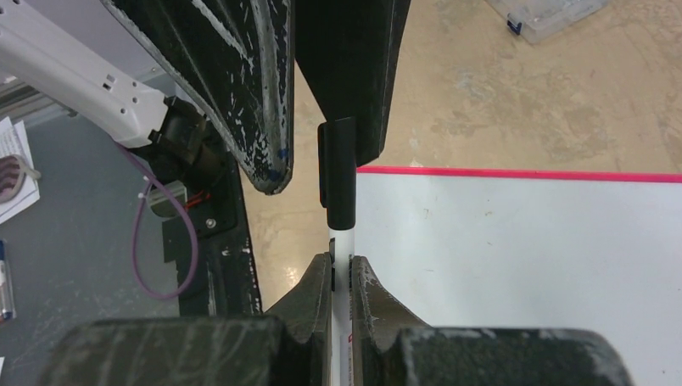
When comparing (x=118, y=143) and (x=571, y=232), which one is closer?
(x=571, y=232)

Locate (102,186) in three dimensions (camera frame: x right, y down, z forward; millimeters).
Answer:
(-396, -11, 614)

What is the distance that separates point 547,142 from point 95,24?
72.3cm

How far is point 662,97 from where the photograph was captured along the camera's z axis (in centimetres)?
45.1

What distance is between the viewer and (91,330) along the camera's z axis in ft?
0.11

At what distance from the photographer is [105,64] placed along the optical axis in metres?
0.38

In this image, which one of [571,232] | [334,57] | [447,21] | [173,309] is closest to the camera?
[334,57]

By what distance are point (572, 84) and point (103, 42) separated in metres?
0.75

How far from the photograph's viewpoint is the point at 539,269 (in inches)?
11.20

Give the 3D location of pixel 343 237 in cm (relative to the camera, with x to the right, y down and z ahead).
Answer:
(0.1, 1.7, 13.7)

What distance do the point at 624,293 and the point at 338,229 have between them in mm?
268

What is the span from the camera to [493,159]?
1.550ft

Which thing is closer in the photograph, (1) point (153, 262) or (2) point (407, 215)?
(2) point (407, 215)

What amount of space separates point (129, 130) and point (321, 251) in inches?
10.32

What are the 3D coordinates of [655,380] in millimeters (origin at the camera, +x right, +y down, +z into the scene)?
(243, 145, 273)

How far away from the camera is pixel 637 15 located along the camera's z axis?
506 millimetres

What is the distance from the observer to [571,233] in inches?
10.81

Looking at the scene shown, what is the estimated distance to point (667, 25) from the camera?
19.24 inches

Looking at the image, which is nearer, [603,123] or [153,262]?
[603,123]

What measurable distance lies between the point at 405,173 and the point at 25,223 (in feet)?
2.19

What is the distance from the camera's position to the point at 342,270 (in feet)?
0.44

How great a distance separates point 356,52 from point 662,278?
0.998ft

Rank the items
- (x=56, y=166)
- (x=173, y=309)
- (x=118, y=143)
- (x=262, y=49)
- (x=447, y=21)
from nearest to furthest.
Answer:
1. (x=262, y=49)
2. (x=118, y=143)
3. (x=173, y=309)
4. (x=447, y=21)
5. (x=56, y=166)
